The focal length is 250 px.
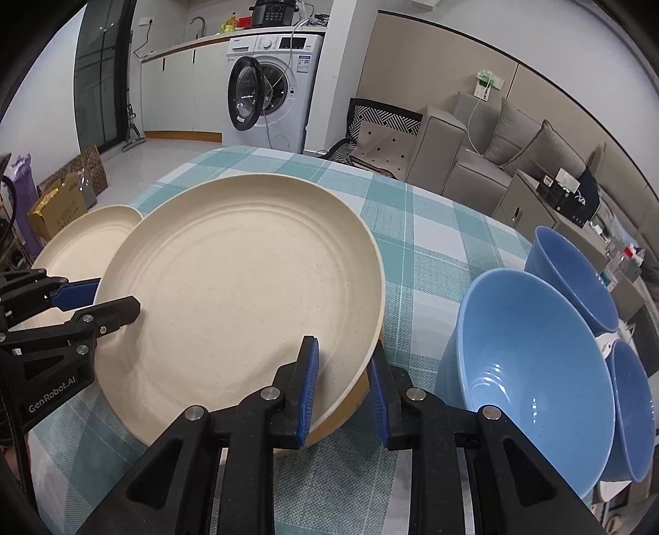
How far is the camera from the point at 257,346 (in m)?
0.135

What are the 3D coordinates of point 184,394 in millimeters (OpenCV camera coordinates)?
(-90, 63, 114)

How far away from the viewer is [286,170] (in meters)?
0.370

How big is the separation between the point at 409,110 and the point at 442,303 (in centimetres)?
180.3

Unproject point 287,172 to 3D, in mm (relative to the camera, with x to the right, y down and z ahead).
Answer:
(-86, -176, 364)

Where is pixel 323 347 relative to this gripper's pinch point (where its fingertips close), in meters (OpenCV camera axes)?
(-0.010, -0.003, 0.000)

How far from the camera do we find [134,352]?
0.122 metres

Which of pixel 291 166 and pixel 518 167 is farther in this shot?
pixel 518 167

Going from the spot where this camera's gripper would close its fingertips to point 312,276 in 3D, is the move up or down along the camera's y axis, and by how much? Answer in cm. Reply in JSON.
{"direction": "up", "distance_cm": 4.1}

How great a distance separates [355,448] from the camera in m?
0.138

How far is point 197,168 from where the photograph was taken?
1.115 ft

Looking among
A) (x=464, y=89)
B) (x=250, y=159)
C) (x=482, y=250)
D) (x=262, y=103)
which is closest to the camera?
(x=482, y=250)

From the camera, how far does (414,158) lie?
1097mm

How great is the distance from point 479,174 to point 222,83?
1.722m

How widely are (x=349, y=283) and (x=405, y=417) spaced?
0.287ft

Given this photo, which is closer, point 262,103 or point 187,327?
point 187,327

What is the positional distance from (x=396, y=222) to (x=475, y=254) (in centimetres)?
12.0

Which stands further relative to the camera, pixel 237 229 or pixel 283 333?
pixel 237 229

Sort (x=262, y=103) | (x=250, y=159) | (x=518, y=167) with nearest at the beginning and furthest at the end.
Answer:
1. (x=250, y=159)
2. (x=262, y=103)
3. (x=518, y=167)

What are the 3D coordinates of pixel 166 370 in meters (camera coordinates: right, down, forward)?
(-0.108, 0.053, 0.121)

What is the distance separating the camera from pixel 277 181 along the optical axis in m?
0.179

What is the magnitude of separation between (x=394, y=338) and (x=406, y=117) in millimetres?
1857

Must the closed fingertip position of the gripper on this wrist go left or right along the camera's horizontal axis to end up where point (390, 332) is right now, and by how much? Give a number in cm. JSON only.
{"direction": "right", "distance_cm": 3.9}

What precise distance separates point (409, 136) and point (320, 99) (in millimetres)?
774

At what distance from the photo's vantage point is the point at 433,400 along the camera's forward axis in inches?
2.83

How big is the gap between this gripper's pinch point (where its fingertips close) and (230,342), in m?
0.067

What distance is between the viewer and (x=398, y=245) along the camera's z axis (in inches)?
11.27
